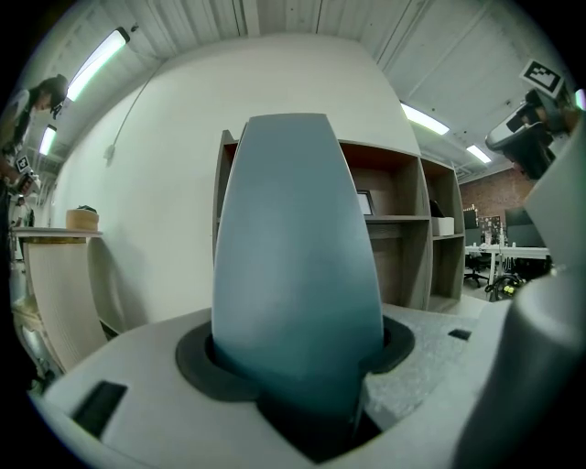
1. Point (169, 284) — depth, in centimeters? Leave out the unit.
42.0
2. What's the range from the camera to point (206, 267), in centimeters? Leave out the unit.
42.8
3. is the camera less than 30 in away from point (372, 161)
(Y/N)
Y
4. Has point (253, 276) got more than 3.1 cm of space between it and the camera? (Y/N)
Y
